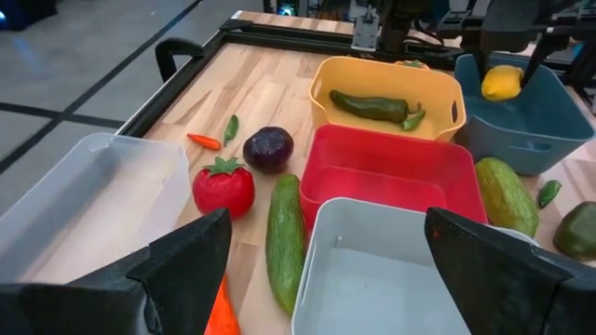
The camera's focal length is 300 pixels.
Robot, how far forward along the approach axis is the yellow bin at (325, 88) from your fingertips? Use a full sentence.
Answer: In the gripper's forward direction, the gap from the tips to the yellow bin at (325, 88) measures 0.425 m.
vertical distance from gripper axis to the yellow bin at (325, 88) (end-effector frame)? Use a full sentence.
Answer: For the arm to point straight at the yellow bin at (325, 88), its up/down shift in the gripper's own frame is 0.013 m up.
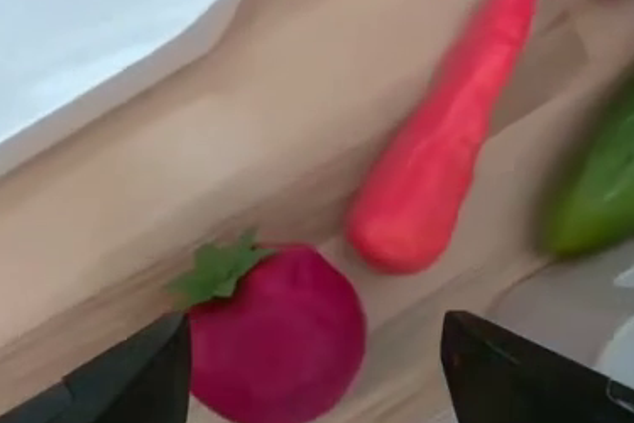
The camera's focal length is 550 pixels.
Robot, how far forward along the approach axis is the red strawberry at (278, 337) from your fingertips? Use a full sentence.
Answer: In the gripper's forward direction, the gap from the tips to the red strawberry at (278, 337) measures 0.057 m.
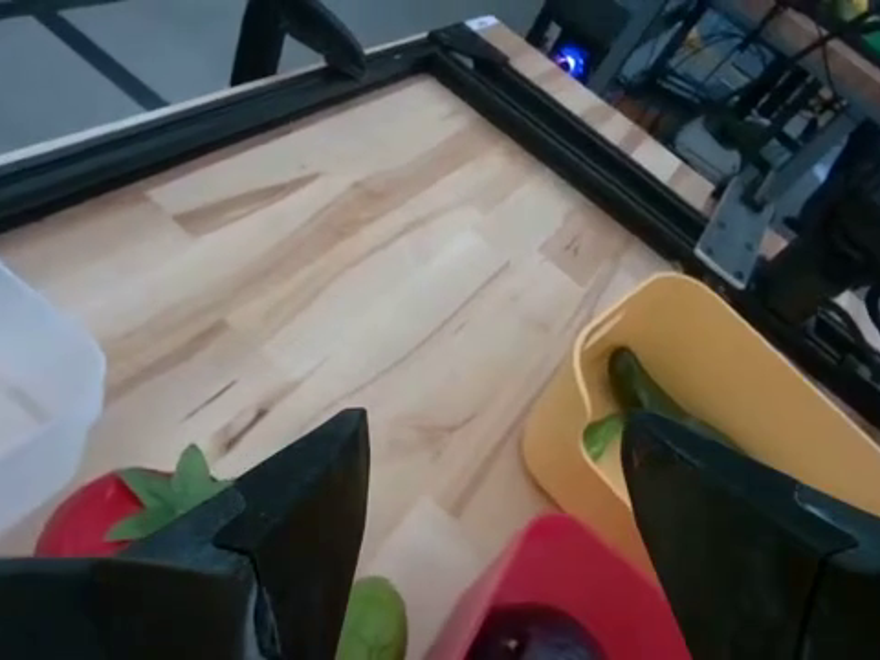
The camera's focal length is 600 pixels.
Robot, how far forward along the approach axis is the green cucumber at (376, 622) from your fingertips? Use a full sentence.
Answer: In the gripper's forward direction, the gap from the tips to the green cucumber at (376, 622) measures 0.066 m.
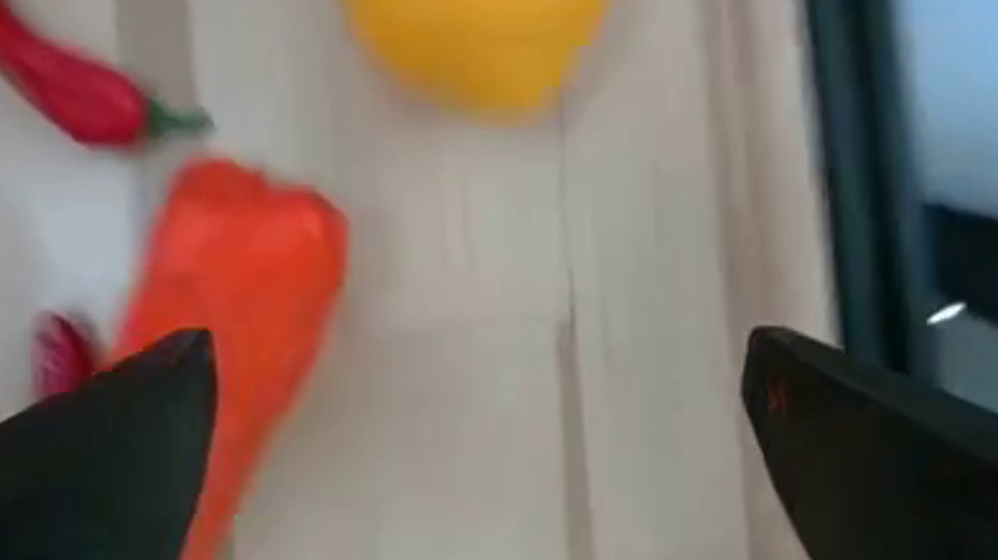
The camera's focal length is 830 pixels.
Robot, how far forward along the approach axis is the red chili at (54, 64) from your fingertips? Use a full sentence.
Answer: In the gripper's forward direction, the gap from the tips to the red chili at (54, 64) measures 0.062 m.
